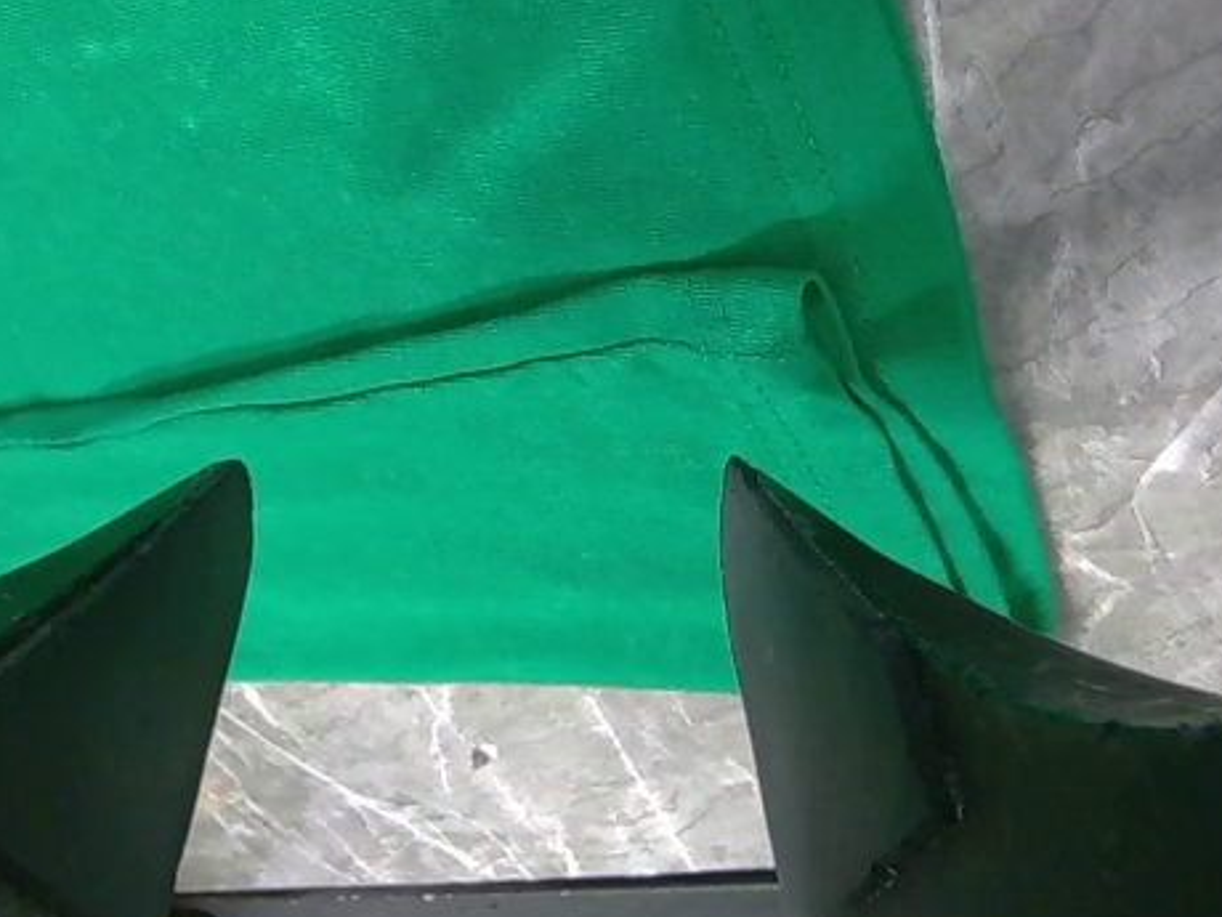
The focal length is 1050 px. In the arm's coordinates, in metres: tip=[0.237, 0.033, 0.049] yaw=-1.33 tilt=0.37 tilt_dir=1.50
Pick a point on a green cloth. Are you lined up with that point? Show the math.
Green cloth: pixel (394, 115)
Spot straight below the gripper: (561, 330)
Gap right in the picture ≈ -0.029 m
Gap up in the picture ≈ 0.033 m
Picture right, in the arm's axes = (cos(yaw), sin(yaw)) = (cos(-1.33), sin(-1.33)) = (0.238, -0.971)
Picture up, in the arm's axes = (-sin(yaw), cos(yaw)) = (0.971, 0.238)
Move = gap right · picture right + gap up · picture up = -0.029 · (0.238, -0.971) + 0.033 · (0.971, 0.238) = (0.025, 0.036) m
Goal = tip + move = (0.237, 0.033) + (0.025, 0.036) = (0.262, 0.069) m
Distance to move = √(0.025² + 0.036²) = 0.044 m
Lined up (within 0.02 m)? 0.044 ≥ 0.02, so no
